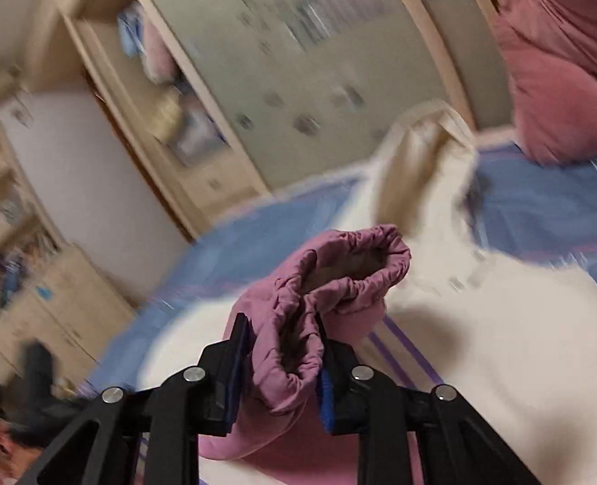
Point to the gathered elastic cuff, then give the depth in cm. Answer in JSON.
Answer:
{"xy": [355, 249], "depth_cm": 14.2}

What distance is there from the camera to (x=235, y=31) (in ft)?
2.286

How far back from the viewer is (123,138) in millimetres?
1811

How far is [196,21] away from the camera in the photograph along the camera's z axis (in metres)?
0.694

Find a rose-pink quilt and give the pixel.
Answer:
(573, 59)

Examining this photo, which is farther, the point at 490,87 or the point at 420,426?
the point at 490,87

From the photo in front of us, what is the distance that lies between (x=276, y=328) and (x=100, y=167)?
87.97 inches

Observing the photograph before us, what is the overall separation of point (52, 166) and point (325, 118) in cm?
189.3

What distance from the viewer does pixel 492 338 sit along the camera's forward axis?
19.0 cm

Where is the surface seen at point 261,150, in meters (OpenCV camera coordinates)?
(-0.130, -0.332, 0.965)

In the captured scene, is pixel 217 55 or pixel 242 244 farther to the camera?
pixel 217 55

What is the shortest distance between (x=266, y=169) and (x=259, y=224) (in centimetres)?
34.8

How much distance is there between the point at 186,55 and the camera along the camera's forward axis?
2.597 ft

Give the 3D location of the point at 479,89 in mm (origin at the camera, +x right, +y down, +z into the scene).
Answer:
(525, -439, 589)

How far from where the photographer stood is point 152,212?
199.7cm

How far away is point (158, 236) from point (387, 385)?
224.1 cm

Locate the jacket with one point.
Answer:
(532, 340)

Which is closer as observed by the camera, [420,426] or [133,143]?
[420,426]

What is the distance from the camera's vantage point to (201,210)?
134.6 centimetres

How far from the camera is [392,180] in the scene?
1.162 feet
